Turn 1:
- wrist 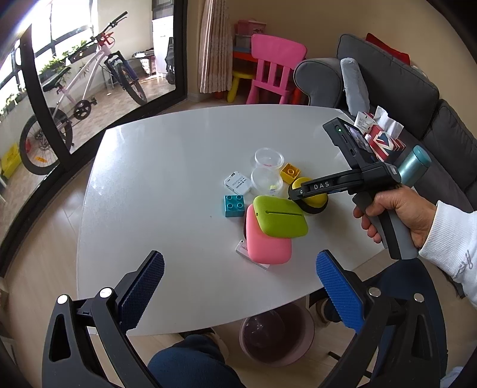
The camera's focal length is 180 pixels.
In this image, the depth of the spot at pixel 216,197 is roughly 32.7 centimetres.
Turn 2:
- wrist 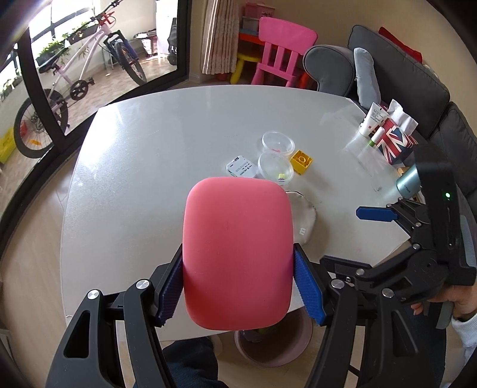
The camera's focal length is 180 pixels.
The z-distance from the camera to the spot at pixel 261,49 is 106.8 centimetres.
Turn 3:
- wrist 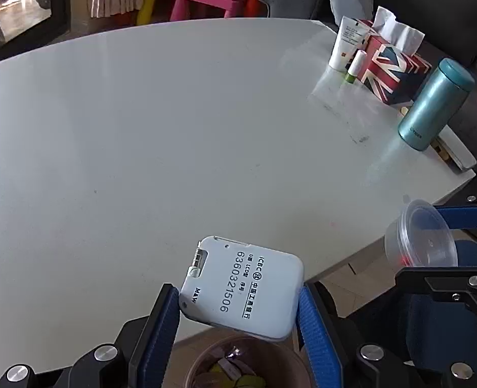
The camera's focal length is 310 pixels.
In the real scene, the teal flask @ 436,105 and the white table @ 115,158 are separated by 45.9 centimetres, point to point.
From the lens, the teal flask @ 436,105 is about 39.7 centimetres away.
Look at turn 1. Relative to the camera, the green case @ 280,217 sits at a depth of 25.7 centimetres.
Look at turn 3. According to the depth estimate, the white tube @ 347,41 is 50.8 centimetres from the camera.
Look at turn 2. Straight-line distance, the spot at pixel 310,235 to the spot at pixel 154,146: 30.8 centimetres.
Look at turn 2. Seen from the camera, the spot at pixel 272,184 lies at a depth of 11.5 centimetres.
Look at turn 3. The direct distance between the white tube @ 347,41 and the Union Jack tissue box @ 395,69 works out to 10.3 centimetres.
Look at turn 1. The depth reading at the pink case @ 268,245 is 24.5 centimetres.
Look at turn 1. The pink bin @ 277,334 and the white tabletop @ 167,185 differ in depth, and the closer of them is the white tabletop.
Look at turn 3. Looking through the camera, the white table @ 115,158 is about 33.0 centimetres away.
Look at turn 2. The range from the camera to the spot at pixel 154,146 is 30.3 centimetres.
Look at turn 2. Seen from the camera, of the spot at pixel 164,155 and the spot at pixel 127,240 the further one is the spot at pixel 164,155.
